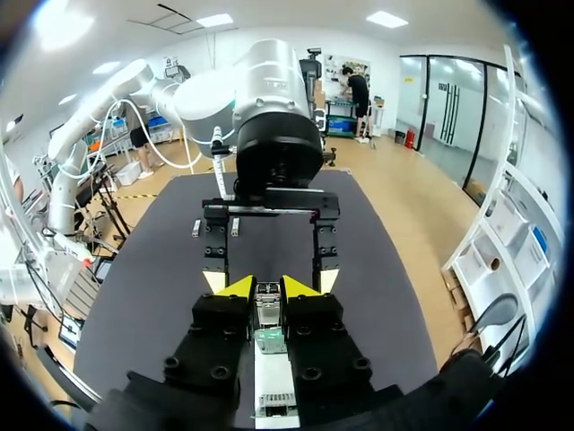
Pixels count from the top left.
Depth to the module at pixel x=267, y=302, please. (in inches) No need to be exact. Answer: 4 in
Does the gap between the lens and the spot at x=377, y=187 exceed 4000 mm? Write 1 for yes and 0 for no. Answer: 0
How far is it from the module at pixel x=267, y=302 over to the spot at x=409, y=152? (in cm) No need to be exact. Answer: 411 cm
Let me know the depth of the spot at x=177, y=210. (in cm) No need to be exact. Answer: 50 cm
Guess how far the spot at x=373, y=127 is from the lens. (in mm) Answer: 3495 mm
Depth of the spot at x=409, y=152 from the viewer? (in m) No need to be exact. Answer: 2.97 m
